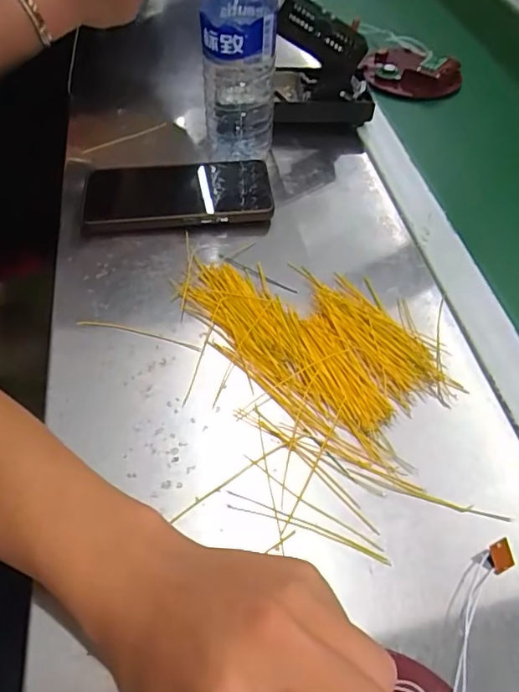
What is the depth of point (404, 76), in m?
0.58
